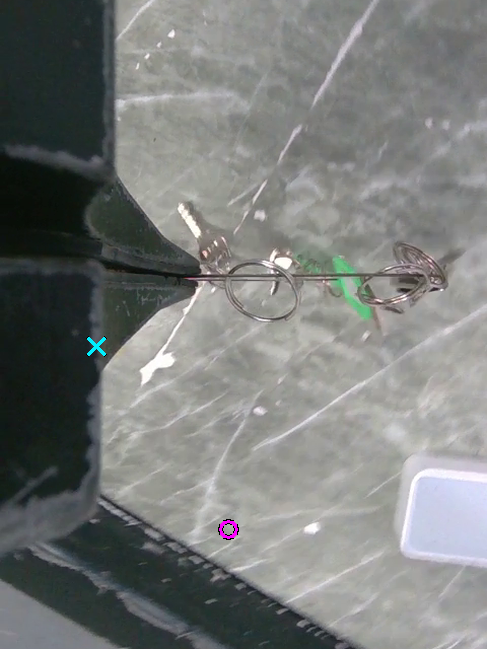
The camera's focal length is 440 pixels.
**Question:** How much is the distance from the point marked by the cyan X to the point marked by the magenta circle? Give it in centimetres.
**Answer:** 36.2 centimetres.

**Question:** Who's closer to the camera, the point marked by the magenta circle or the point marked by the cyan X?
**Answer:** The point marked by the cyan X.

